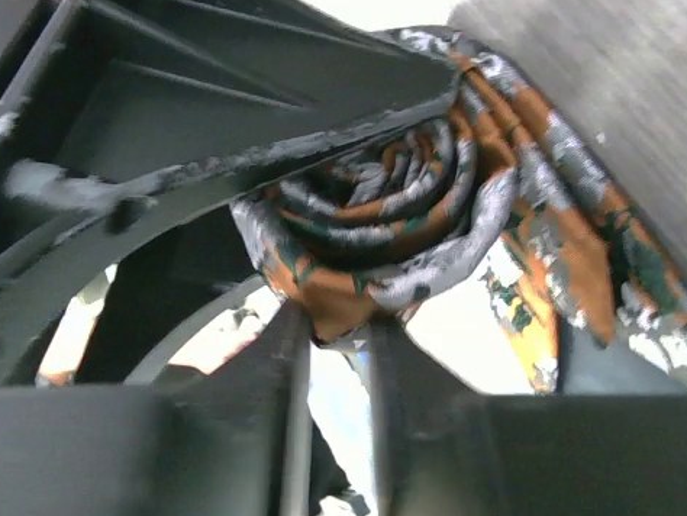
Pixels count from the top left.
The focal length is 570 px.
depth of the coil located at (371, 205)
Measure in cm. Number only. 12.8
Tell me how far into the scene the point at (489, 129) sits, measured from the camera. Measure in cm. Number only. 12.6
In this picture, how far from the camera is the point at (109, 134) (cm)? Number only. 11.5
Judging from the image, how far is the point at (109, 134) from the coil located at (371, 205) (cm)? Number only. 5.7
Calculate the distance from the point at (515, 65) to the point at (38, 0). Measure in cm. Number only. 10.4
